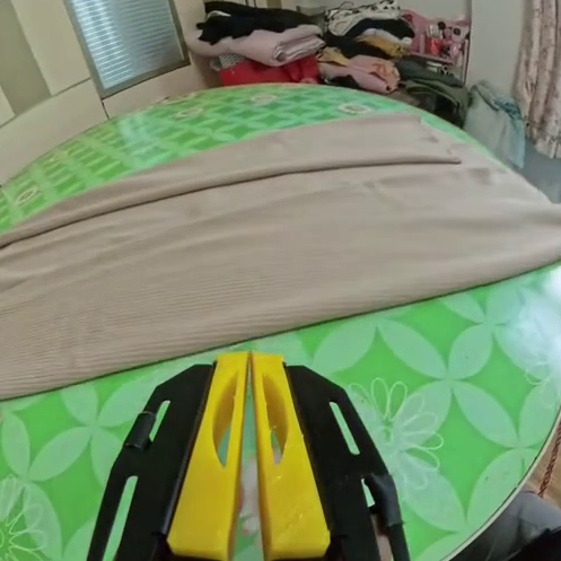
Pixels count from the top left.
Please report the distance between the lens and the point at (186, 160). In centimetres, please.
~51.9 centimetres
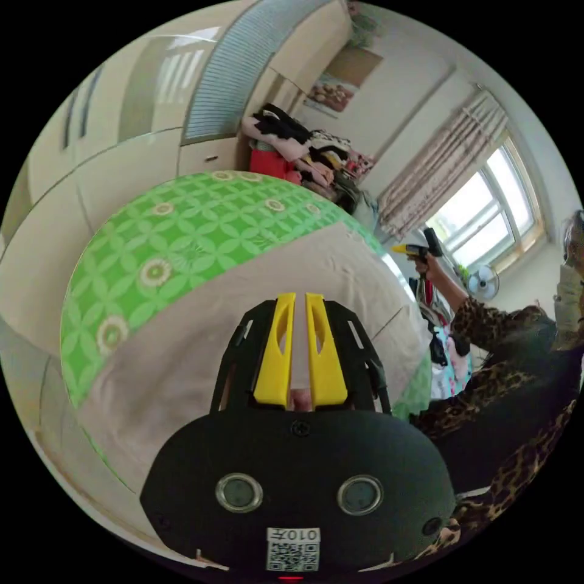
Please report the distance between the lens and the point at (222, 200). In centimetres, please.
~45.2 centimetres
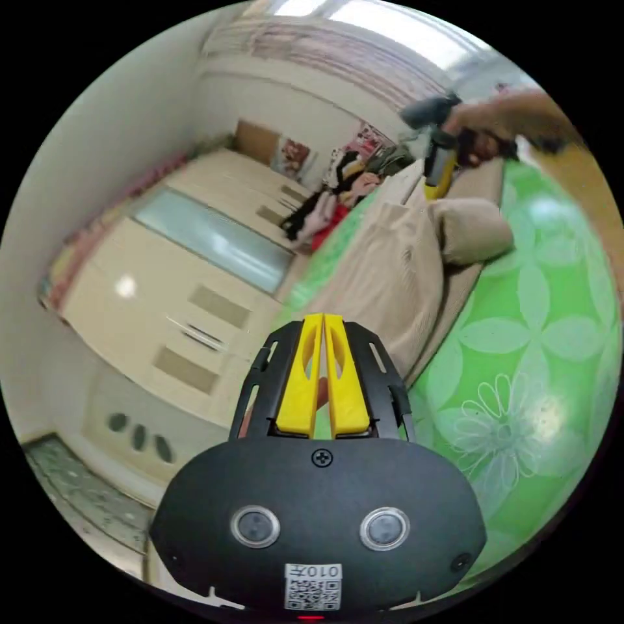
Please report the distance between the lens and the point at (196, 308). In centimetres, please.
~117.5 centimetres
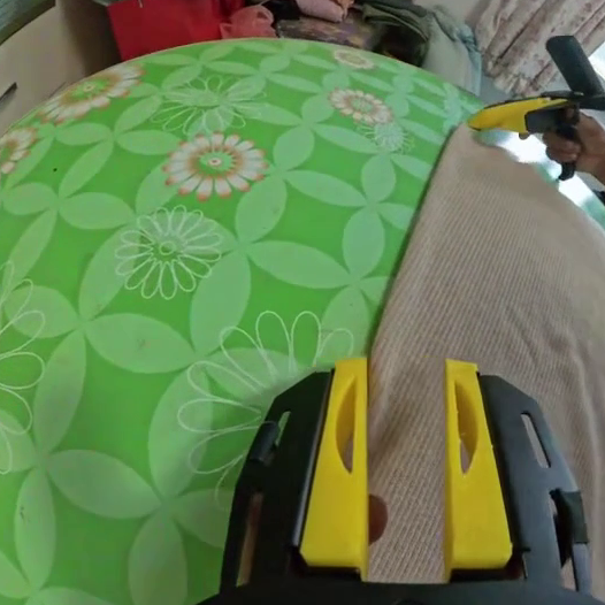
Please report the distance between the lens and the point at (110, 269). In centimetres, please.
~19.7 centimetres
